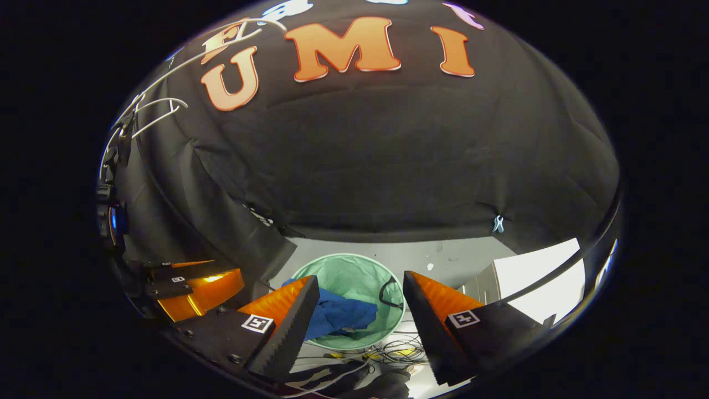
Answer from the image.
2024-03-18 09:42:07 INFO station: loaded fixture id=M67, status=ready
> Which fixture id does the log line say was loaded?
M67
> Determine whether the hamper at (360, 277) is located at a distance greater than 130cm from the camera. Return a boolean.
False
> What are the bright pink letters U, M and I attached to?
A dark cloth, but those letters are orange.
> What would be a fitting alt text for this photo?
A wide-angle view from a gripper reaching toward a round container with cloth in it, in front of a dark draped backdrop.
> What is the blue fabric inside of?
The round green hamper
